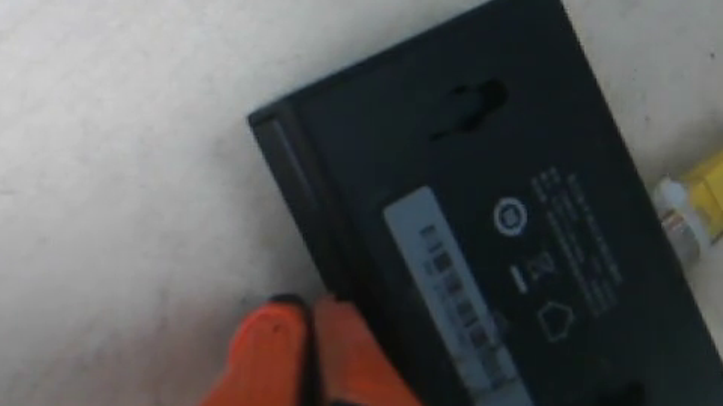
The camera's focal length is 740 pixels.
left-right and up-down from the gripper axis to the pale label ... 2.1 centimeters to the right, 1.4 centimeters up
